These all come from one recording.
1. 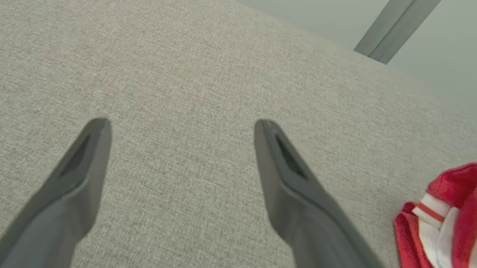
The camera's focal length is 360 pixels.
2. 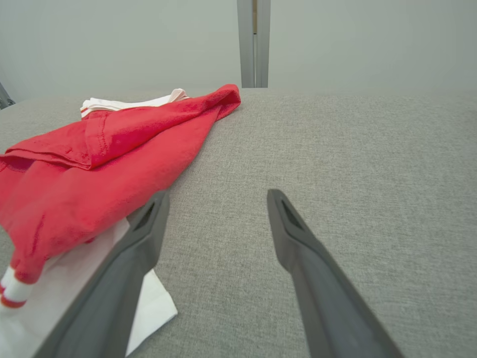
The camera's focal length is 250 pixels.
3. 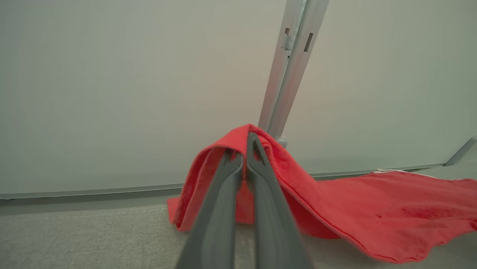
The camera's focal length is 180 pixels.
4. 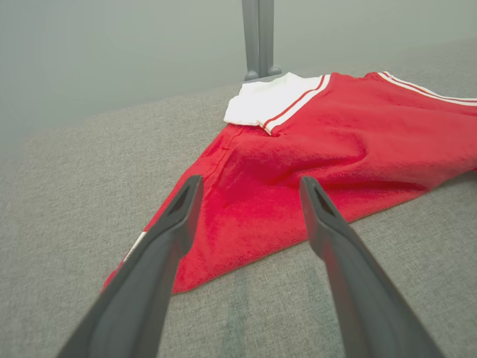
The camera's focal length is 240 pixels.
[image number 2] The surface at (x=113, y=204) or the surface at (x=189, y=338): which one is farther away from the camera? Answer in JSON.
{"value": "surface at (x=113, y=204)"}

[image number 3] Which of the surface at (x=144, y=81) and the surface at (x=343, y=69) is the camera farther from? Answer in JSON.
{"value": "surface at (x=343, y=69)"}

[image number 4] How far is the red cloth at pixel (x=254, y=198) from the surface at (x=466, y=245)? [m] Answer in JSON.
{"value_m": 0.159}

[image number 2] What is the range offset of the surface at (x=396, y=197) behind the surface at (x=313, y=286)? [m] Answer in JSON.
{"value_m": 0.139}

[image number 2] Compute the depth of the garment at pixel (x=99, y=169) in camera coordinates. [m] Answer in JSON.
{"value_m": 0.215}

